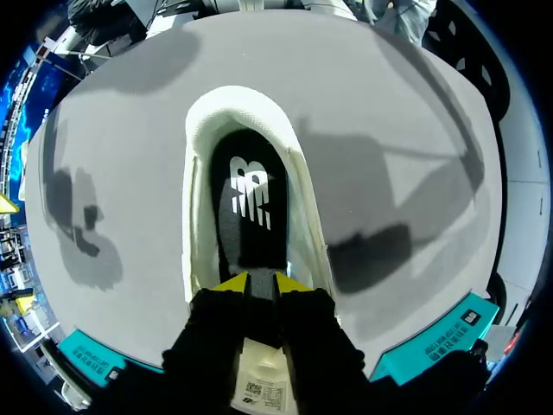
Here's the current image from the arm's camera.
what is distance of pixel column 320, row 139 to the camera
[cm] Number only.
18.0

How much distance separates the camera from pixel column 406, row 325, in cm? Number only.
20.9

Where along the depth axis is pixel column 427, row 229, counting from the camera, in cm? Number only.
19.4

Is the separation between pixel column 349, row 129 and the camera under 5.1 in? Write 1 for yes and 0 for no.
0

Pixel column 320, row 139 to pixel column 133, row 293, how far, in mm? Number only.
320

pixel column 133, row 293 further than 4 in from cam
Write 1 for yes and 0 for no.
1

